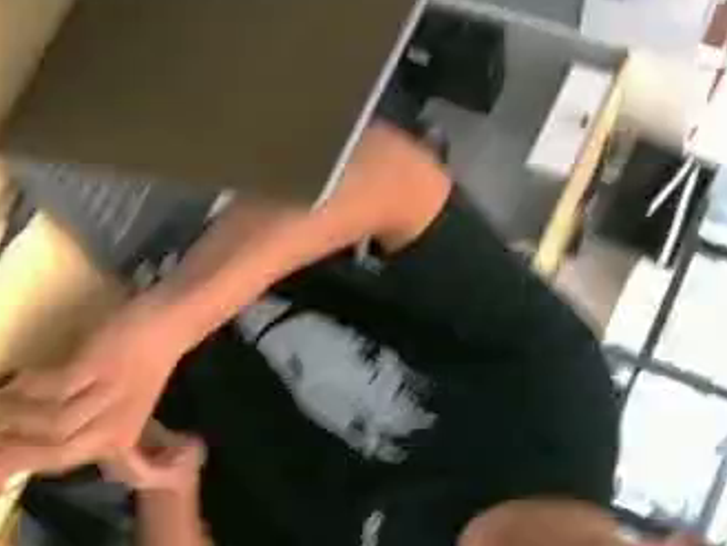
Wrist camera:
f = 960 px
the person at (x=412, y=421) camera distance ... 38 inches
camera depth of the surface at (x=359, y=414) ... 39 inches
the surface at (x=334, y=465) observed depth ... 39 inches
